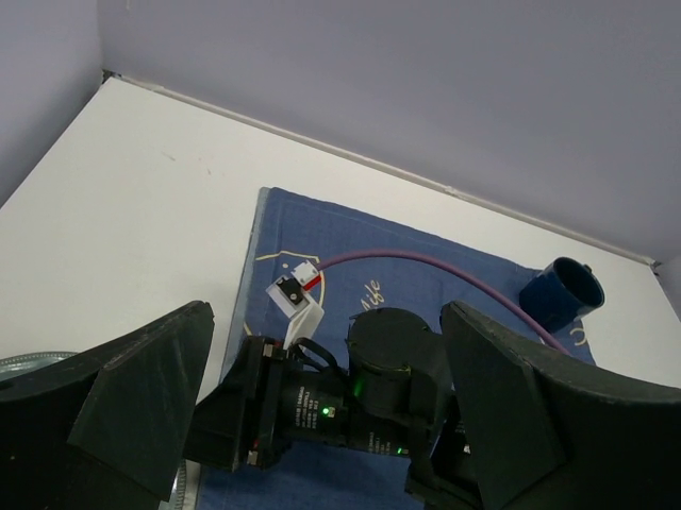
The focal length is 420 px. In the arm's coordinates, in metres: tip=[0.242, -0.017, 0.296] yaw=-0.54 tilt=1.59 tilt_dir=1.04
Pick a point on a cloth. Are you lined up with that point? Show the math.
Cloth: at (296, 227)
Going straight down, the gripper lands at: (232, 459)
Error right in the image ≈ 0.046 m
Error up in the image ≈ 0.313 m
Image right, in the arm's axes = (cos(yaw), sin(yaw)) = (cos(-0.54), sin(-0.54)) = (0.858, -0.514)
Image up, in the arm's axes = (-sin(yaw), cos(yaw)) = (0.514, 0.858)
Move = error right × image right + error up × image up = 0.046 × (0.858, -0.514) + 0.313 × (0.514, 0.858) = (0.200, 0.245) m
Target = tip + move = (0.242, -0.017) + (0.200, 0.245) = (0.442, 0.228) m
Length of the move = √(0.200² + 0.245²) = 0.316 m
Lined up (within 0.02 m)? 0.316 ≥ 0.02, so no
